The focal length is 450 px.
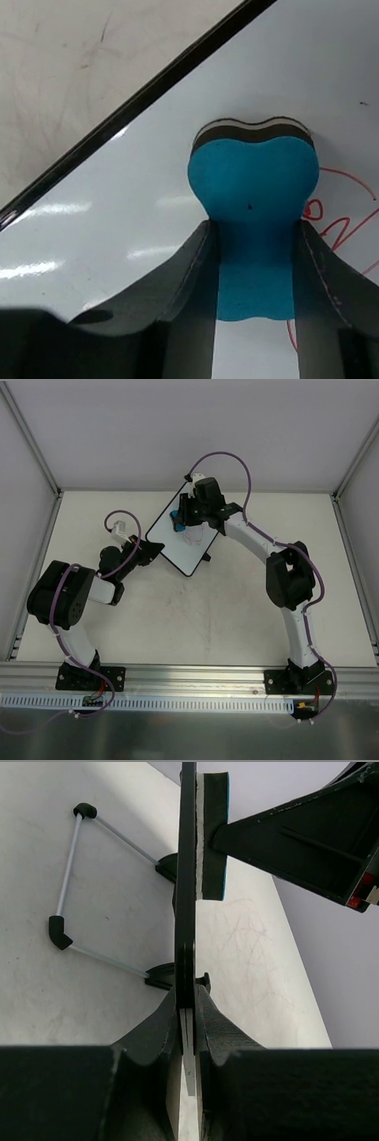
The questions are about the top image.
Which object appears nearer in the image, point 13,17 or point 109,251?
point 109,251

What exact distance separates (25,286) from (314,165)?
0.129m

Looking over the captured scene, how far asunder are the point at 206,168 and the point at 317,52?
0.051 metres

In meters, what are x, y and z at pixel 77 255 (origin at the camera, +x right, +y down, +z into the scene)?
(-0.043, 0.025, 0.184)

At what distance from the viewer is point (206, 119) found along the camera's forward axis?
0.495 feet

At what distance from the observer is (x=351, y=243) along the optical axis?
0.560ft

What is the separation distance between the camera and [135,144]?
158 mm

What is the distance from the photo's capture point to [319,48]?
13.6 cm

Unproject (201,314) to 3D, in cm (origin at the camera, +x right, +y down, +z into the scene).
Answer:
(0.3, 2.6, 9.4)

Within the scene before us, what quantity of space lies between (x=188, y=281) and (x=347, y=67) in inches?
3.50

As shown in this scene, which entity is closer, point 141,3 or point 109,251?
point 109,251

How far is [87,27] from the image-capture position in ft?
1.235

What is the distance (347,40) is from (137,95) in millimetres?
68

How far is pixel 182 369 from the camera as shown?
73mm

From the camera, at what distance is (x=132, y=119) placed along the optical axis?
0.490 feet

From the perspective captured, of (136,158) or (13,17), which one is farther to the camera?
(13,17)

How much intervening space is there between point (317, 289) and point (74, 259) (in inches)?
4.77

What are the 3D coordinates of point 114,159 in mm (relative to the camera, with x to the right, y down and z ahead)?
(-25, -10, 161)

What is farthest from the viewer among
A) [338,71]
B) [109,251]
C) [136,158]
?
[109,251]

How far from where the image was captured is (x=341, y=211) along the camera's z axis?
16.4 cm

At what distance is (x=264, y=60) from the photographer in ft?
0.457

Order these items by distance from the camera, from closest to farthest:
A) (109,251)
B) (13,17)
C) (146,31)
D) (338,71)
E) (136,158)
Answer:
(338,71), (136,158), (109,251), (146,31), (13,17)
